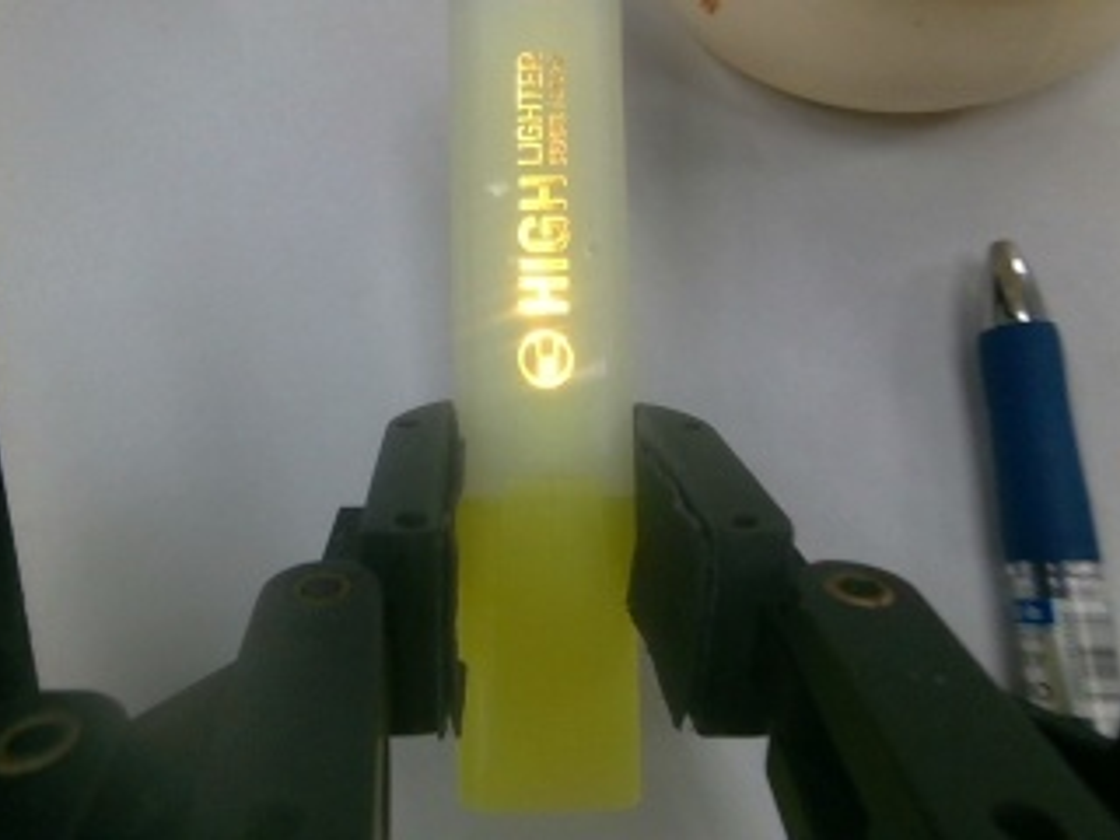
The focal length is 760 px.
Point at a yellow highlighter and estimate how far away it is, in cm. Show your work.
Pixel: (551, 726)
Edges: (461, 406), (629, 404)
Apparent size = √((629 − 461)² + (406 − 404)²) = 168 px
Actual size ≈ 1.9 cm
Depth = focal length × actual size ÷ apparent size = 760 × 1.9 ÷ 168 = 8.6 cm
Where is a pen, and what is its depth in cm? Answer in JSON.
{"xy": [1051, 544], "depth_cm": 11.4}
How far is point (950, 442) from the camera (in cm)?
12.8
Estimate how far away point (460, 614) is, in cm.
8.4
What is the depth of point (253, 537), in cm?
13.7
